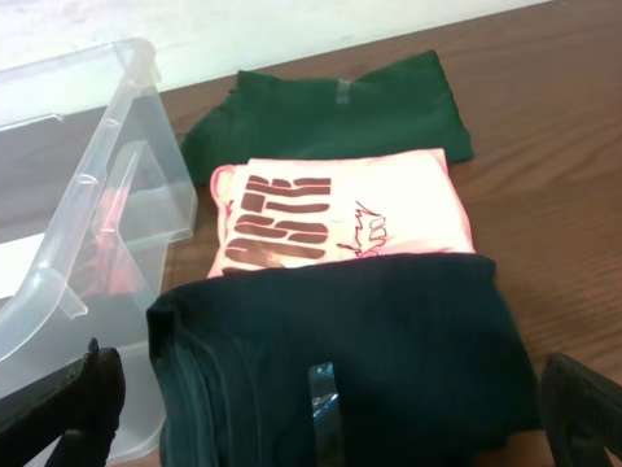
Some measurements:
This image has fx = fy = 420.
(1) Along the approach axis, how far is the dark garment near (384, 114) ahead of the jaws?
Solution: 34.0 centimeters
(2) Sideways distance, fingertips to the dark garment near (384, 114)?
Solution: 4.9 centimeters to the right
